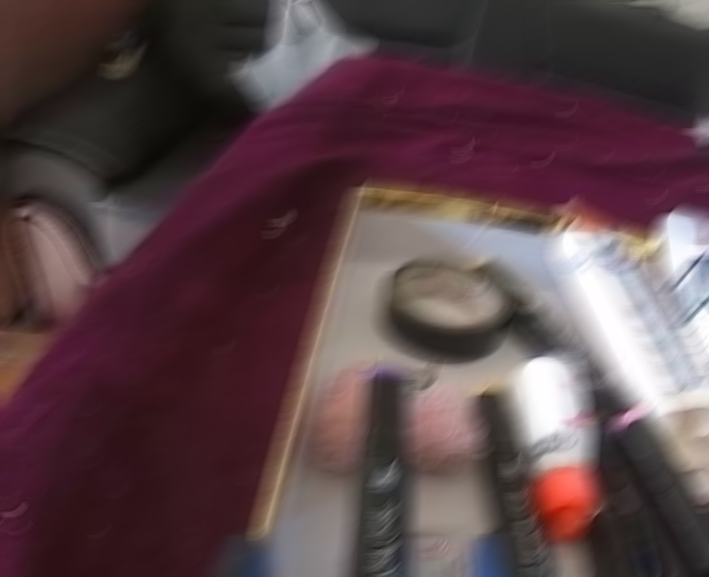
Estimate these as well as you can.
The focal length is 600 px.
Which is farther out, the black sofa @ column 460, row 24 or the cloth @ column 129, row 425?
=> black sofa
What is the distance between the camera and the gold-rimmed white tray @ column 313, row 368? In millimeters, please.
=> 204
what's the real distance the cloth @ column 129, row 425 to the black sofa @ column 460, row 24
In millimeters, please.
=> 1423
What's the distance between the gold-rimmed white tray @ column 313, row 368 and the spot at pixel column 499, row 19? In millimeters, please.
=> 1422
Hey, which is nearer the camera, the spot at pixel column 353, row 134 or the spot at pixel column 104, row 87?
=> spot at pixel column 353, row 134
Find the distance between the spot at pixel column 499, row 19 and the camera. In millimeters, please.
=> 1374
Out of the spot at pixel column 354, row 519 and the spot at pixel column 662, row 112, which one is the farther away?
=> spot at pixel column 662, row 112
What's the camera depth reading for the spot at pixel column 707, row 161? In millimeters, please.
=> 569
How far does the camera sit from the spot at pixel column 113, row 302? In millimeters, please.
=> 267
